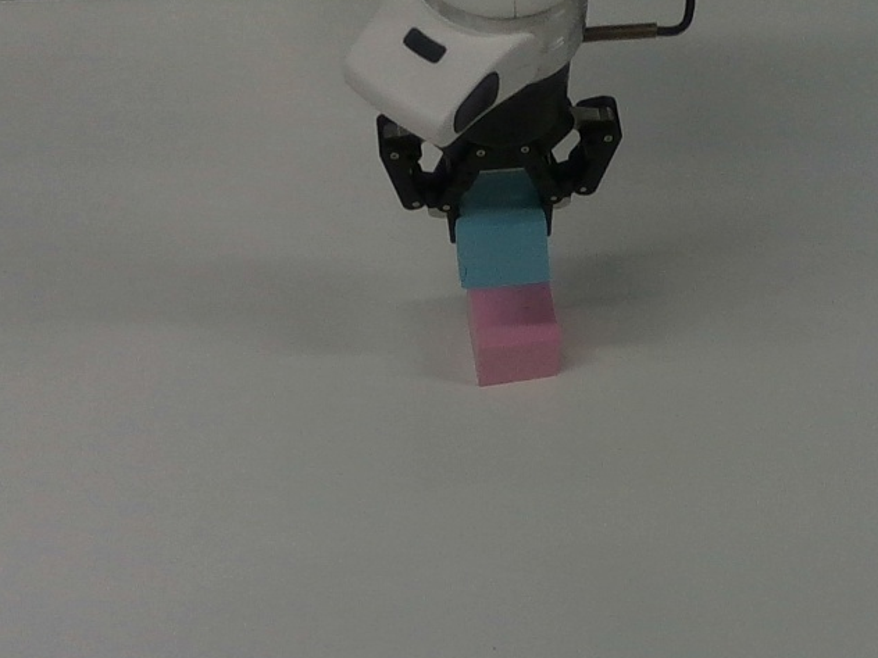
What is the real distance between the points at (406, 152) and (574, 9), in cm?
15.0
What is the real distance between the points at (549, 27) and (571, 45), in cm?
3.0
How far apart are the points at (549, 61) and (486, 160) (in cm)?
10.5
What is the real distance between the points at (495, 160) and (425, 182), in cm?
5.0
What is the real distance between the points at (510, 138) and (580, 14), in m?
0.081
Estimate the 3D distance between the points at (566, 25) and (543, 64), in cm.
2.3
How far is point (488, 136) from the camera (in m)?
0.660
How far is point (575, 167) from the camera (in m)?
0.751
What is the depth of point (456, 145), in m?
0.701
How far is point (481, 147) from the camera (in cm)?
69.4
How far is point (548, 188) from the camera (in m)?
0.747
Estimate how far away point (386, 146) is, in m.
0.694
